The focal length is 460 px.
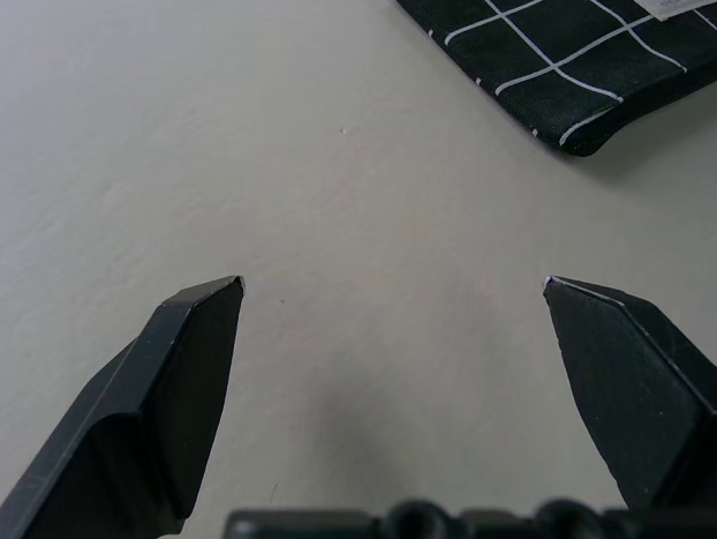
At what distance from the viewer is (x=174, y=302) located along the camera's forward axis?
0.076 m

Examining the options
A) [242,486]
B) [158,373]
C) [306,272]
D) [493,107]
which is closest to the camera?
[158,373]

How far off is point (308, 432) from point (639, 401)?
80mm

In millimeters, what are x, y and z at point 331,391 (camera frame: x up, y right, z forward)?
(-34, -8, 128)

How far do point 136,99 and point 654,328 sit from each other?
0.175 metres

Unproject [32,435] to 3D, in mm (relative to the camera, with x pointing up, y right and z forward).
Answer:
(-42, -82, 113)

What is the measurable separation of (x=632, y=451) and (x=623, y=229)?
4.55 inches

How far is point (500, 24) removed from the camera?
0.202m

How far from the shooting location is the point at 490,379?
135mm

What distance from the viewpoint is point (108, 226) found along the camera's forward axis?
0.142m

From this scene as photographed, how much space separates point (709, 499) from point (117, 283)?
142mm

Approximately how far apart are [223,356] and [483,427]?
0.076m

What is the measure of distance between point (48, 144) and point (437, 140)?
0.451 ft

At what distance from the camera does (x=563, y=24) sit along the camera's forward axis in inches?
8.04

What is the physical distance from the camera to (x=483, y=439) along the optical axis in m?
0.126

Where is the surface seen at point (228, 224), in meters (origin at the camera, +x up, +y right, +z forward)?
(0.015, -0.042, 0.147)

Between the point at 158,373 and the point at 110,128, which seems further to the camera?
the point at 110,128

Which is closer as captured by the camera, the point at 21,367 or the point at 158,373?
the point at 158,373

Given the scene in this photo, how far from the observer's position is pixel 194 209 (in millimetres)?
148

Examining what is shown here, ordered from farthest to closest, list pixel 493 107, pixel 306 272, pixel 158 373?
pixel 493 107
pixel 306 272
pixel 158 373

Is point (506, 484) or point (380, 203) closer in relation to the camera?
point (506, 484)

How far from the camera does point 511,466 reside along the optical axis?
0.403 ft

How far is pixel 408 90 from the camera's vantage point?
187 millimetres
